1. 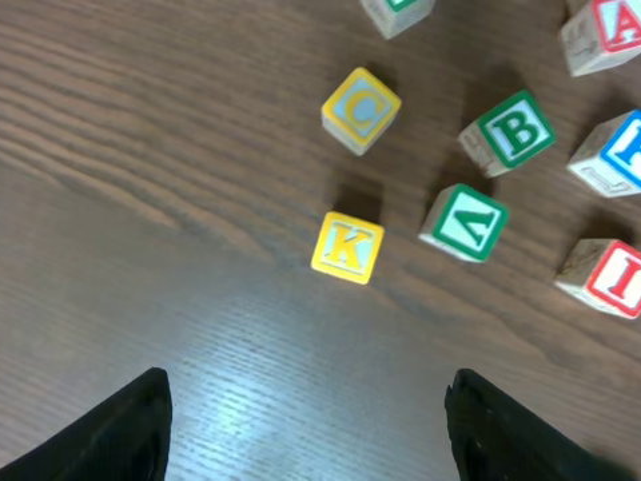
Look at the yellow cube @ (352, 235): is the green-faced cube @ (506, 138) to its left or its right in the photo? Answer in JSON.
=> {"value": "right"}
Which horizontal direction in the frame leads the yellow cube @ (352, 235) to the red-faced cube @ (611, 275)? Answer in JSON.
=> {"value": "right"}
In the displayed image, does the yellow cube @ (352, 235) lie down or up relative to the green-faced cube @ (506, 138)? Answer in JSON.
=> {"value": "down"}
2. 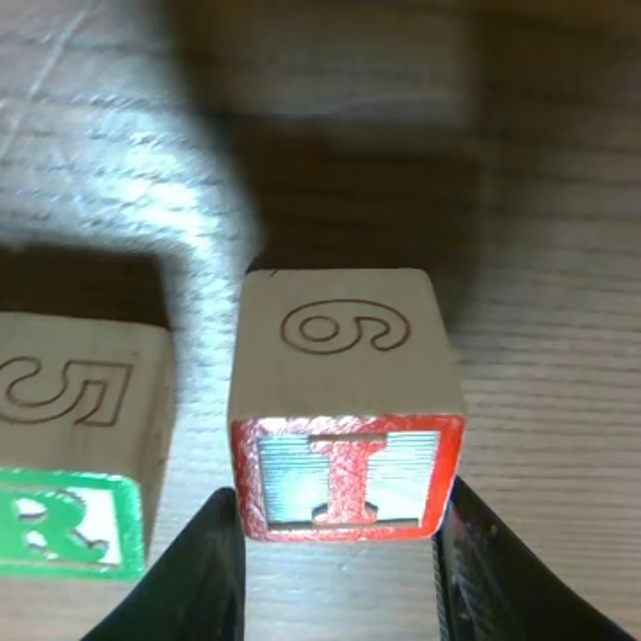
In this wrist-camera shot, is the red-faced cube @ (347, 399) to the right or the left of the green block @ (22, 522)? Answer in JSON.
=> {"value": "right"}
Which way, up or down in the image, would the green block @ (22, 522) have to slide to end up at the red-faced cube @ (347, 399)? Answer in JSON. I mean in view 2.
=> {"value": "up"}
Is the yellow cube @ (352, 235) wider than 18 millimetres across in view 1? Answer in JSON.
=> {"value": true}
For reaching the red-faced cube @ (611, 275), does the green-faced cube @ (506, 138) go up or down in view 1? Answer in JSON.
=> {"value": "down"}
